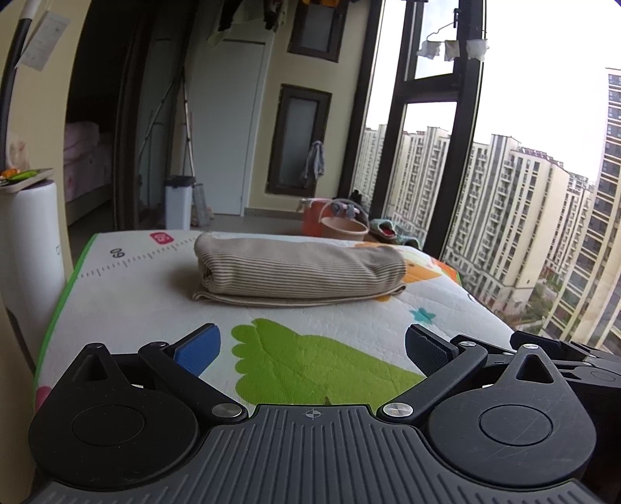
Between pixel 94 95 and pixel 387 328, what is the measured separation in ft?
6.930

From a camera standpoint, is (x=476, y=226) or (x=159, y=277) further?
(x=476, y=226)

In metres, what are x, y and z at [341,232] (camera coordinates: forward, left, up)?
(1.620, -0.166, 0.130)

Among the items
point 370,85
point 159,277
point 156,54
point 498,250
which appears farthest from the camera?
point 370,85

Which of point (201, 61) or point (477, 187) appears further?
point (201, 61)

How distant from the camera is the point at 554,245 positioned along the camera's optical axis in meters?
0.803

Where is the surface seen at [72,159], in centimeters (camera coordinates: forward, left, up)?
(129.0, 150.5, 60.9)

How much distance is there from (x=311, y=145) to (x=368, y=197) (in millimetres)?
654

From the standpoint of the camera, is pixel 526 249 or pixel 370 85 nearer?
pixel 526 249

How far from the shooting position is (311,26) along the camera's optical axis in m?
1.901

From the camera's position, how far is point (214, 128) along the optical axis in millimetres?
2070

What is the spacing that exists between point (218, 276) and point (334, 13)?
2.645m

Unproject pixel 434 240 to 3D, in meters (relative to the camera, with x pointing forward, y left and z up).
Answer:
(1.322, -0.595, 0.072)

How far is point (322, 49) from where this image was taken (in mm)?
2005

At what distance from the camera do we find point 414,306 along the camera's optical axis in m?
0.452

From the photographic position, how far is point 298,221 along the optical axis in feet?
8.117

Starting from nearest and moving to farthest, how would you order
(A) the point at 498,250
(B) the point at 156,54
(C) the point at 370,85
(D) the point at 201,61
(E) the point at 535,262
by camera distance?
(E) the point at 535,262
(A) the point at 498,250
(B) the point at 156,54
(D) the point at 201,61
(C) the point at 370,85

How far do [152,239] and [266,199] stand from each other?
201.6 centimetres

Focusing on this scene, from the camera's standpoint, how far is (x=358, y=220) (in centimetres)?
193.2

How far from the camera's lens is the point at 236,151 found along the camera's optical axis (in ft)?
7.207

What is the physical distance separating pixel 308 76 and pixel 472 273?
197.0 cm

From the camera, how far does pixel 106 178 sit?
1922 millimetres

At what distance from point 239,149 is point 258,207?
0.530m
